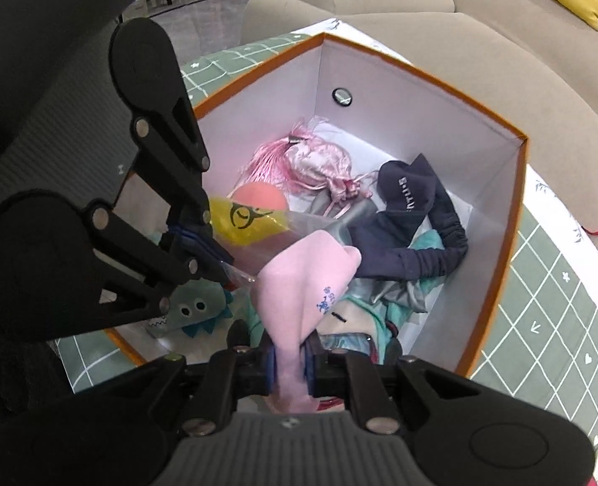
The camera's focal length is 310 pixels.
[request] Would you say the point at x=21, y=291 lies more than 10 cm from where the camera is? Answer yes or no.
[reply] no
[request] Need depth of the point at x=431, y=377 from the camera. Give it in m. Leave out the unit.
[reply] 0.076
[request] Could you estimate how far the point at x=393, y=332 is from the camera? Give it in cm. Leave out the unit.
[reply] 21.4
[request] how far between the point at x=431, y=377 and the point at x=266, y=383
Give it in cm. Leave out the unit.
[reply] 5.0
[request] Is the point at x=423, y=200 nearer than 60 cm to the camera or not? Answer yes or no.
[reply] yes
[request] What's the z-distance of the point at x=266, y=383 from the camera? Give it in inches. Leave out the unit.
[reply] 3.6
